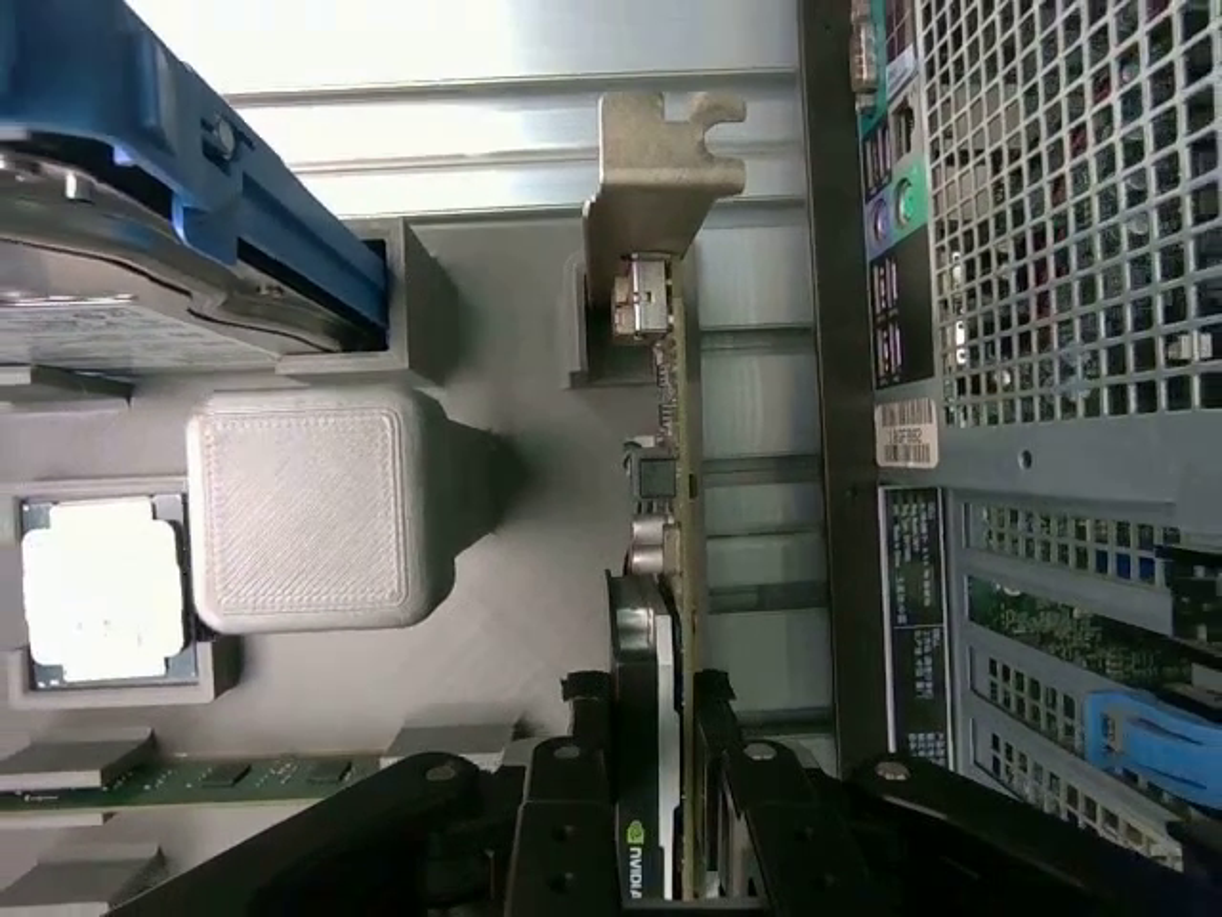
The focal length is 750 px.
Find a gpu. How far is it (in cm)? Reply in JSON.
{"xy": [650, 648], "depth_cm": 13.8}
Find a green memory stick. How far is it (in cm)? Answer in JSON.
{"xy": [191, 782], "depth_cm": 20.9}
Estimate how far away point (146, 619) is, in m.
0.21
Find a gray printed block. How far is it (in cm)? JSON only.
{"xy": [316, 509], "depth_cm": 8.6}
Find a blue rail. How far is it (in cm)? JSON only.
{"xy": [210, 163], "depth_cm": 10.3}
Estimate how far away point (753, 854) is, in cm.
8.1
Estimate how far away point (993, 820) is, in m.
0.09
